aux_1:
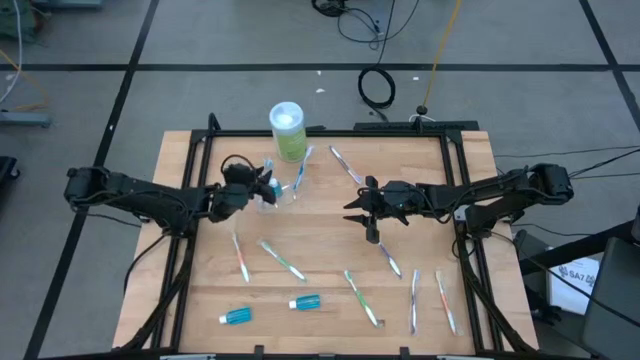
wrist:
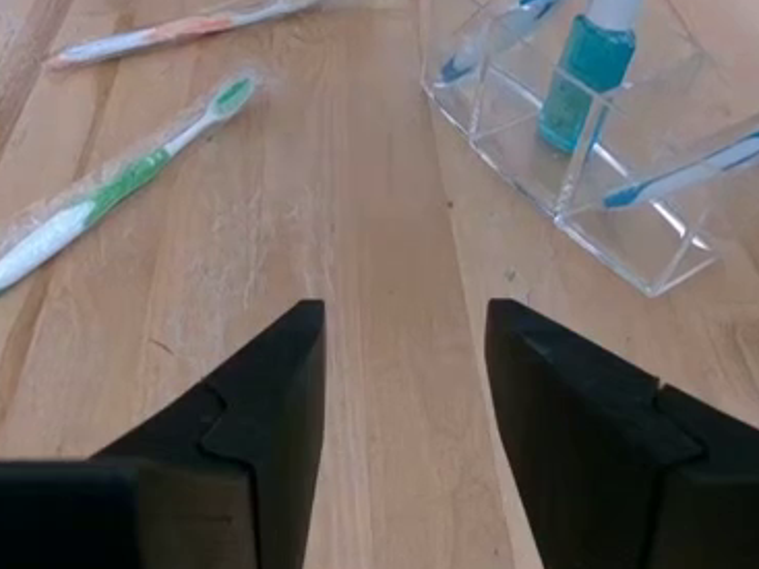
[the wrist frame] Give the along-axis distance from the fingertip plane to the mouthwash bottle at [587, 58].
About 8.6 inches
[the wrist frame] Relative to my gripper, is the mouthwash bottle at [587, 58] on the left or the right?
Right
